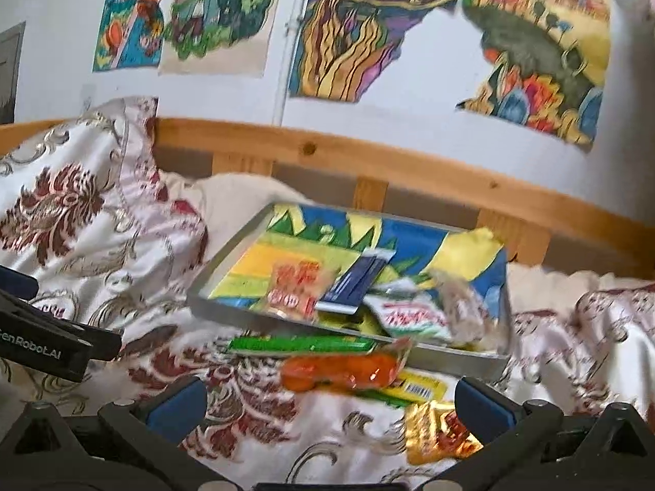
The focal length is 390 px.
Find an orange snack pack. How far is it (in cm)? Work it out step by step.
Pixel: (373, 370)
Endpoints: (344, 354), (350, 389)
Size in pixels = √((350 − 344)² + (389 − 354)²) = 36 px
True size ≈ 3.1 cm
Distance = focal length × true size ÷ size in pixels = 390 × 3.1 ÷ 36 = 33.6 cm
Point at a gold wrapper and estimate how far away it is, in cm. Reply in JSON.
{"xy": [436, 435], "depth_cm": 29.2}
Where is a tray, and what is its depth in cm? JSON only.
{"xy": [427, 356], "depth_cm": 35.7}
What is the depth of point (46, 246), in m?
0.377
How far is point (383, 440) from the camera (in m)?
0.293
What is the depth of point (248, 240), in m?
0.546
